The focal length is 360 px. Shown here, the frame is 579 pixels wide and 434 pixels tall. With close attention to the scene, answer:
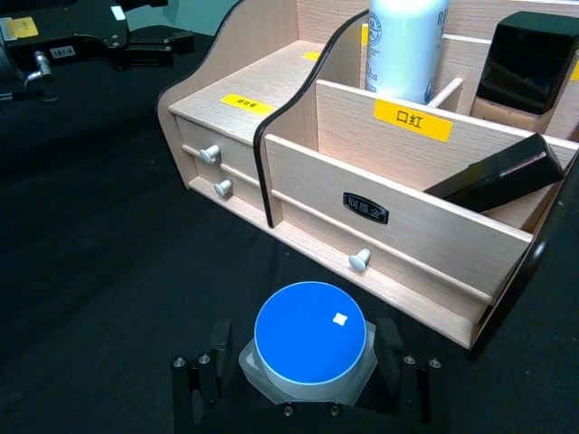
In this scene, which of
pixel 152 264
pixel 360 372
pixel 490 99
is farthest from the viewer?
pixel 152 264

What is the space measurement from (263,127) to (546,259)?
0.216 metres

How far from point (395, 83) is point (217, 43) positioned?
168 millimetres

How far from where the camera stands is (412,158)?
0.760 ft

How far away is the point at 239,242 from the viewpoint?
290 mm

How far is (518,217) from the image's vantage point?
191 mm

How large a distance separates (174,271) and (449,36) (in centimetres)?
25.7

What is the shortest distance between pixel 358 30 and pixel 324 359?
0.764ft

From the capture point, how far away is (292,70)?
0.324m

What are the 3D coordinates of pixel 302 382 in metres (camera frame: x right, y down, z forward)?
(0.007, 0.073, 0.156)

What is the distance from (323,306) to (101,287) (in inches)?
7.24

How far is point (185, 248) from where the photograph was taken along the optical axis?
29.2 centimetres

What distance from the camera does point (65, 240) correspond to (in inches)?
12.31

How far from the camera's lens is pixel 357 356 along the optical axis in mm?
162

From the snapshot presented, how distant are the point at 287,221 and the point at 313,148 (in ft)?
0.202

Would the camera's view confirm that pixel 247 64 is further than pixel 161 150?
No

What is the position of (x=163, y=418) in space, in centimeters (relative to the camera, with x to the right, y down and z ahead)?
(-7.0, 11.5, 20.1)

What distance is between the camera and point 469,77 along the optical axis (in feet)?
0.778

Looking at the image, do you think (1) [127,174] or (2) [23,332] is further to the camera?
(1) [127,174]

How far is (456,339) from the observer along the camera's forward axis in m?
0.211

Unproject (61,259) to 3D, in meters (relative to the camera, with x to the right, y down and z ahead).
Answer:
(-0.189, 0.035, 0.297)

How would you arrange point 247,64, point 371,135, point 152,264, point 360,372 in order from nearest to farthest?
point 360,372 → point 371,135 → point 152,264 → point 247,64
